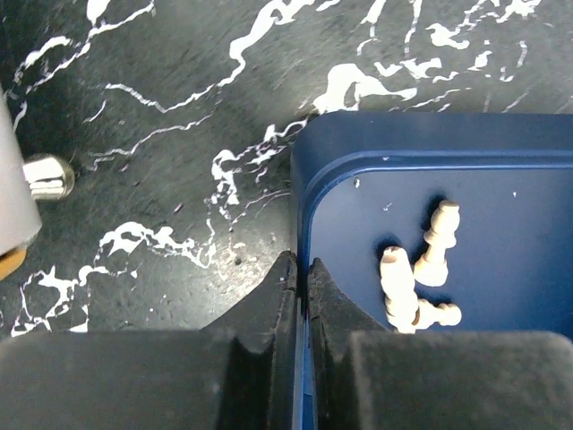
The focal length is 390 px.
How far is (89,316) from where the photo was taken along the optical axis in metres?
0.241

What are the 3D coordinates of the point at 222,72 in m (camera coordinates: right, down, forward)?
(-0.034, -0.076, 0.209)

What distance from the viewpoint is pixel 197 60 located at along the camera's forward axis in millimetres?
207

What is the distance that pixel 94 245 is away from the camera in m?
0.231

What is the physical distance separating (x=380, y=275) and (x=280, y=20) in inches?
5.63

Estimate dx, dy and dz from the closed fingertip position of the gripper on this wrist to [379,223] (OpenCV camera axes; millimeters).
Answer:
(39, -15, 37)

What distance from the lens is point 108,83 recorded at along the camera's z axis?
0.688 feet

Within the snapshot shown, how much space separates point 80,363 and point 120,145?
20.5cm

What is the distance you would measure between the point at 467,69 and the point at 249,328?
7.80 inches

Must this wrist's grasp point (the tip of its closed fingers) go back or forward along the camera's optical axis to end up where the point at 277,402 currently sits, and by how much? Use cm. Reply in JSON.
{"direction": "back", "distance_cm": 8.9}

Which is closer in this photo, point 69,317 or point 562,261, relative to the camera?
point 562,261

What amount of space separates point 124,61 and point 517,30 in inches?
8.38

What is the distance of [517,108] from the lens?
0.214 metres

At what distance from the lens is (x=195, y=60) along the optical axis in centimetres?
20.7

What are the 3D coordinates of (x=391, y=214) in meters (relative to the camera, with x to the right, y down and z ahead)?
(0.051, 0.000, 0.184)

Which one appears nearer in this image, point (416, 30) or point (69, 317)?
point (416, 30)

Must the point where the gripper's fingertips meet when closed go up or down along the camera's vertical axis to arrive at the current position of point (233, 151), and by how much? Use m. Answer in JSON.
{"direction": "up", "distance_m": 0.054}

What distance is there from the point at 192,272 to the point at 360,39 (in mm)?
163

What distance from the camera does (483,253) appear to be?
19.9 cm

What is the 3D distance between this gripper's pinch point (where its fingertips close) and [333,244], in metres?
0.047

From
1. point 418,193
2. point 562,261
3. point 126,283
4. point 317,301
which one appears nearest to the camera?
point 317,301

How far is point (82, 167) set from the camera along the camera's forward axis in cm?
22.0

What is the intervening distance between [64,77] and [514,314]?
0.930ft

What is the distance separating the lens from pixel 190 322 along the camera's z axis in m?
0.243

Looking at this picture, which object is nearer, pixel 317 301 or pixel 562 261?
pixel 317 301

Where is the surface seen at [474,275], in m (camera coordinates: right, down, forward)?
(0.103, 0.033, 0.205)

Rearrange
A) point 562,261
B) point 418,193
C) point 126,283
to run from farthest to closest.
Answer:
point 126,283
point 562,261
point 418,193
